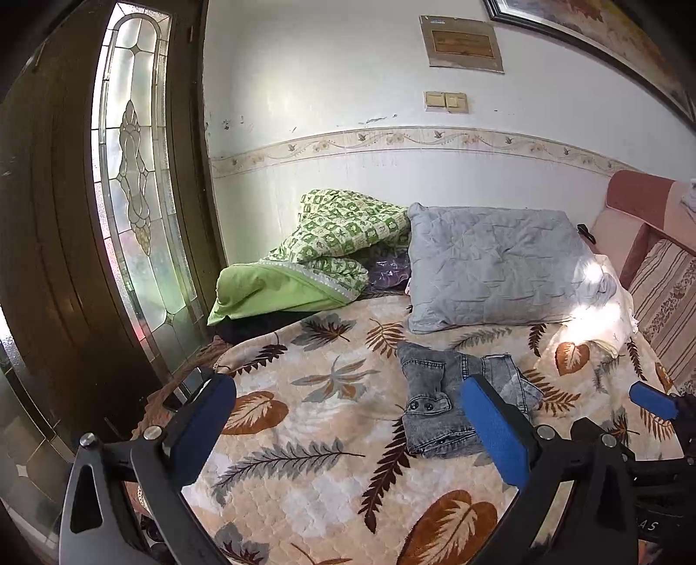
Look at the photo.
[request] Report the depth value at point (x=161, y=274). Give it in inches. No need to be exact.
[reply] 33
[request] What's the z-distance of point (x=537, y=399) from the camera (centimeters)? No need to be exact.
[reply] 33
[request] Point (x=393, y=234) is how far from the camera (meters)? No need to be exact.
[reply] 0.79
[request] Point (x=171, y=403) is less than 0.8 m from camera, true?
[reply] Yes.
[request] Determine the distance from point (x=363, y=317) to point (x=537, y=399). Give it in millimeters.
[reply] 497
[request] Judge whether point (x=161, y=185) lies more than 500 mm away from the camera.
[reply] Yes.
